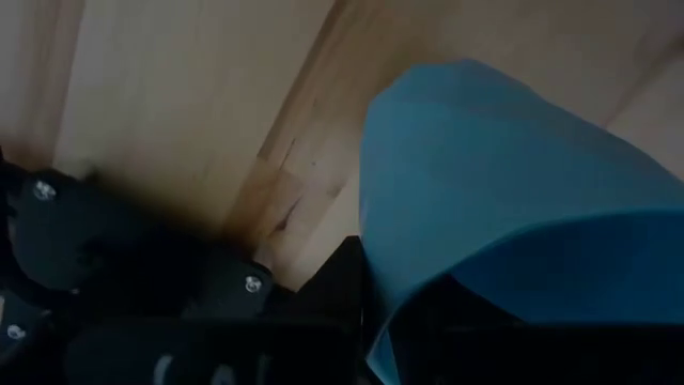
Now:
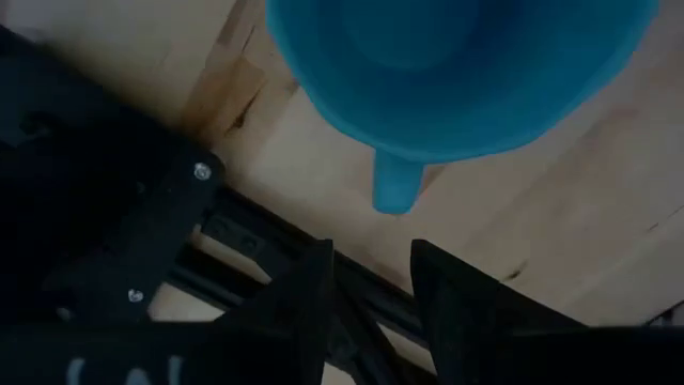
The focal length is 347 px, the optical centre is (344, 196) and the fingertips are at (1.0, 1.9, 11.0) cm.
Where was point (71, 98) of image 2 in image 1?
[122, 226]
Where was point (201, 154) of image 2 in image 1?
[250, 267]
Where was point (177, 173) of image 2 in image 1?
[228, 286]
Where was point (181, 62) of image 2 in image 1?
[222, 175]
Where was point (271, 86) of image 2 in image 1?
[313, 192]
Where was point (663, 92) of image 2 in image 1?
out of view
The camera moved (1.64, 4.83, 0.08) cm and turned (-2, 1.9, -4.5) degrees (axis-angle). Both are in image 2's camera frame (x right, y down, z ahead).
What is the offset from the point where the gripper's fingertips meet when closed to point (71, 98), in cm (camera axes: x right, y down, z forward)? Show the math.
Match in image 1: (122, 226)
Lens distortion: small
With the camera's turn undone = (122, 226) rotated by (2, -1.9, 4.5) degrees = (105, 196)
Parallax in y = 196 - 98 = 98 px
Pixels from centre = 196 - 196 = 0 px
Depth = (focal length * move down - pixels from centre * move ahead) / parallax = (347 * 4.83 - 0 * 0.08) / 98 = (1676.01 - 0) / 98 = 1676.01 / 98 = 17.1 cm
Right of the camera ≈ -13.7 cm
Down from the camera ≈ -4.9 cm
From the fingertips = (right, down, depth) - fingertips = (-13.7, -4.9, 17.1) - (1.0, 1.9, 11.0) = (-14.7, -6.8, 6.1) cm
Between the fingers? no
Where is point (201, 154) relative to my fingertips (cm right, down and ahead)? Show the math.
Match in image 1: (250, 267)
Lens distortion: small
With the camera's turn undone = (250, 267) rotated by (2, -1.9, 4.5) degrees = (233, 247)
Parallax in y = 247 - 154 = 93 px
Pixels from centre = 247 - 196 = 51 px
Depth = (focal length * move down - pixels from centre * move ahead) / parallax = (347 * 4.83 - 51 * 0.08) / 93 = (1676.01 - 4.08) / 93 = 1671.93 / 93 = 18.0 cm
Right of the camera = (x - centre x) * depth / focal length = (201 - 344) * 18.0 / 347 = -7.4 cm
Down from the camera = (y - centre y) * depth / focal length = (154 - 196) * 18.0 / 347 = -2.2 cm
From the fingertips = (right, down, depth) - fingertips = (-7.4, -2.2, 18.0) - (1.0, 1.9, 11.0) = (-8.4, -4.1, 7.0) cm
Between the fingers? no
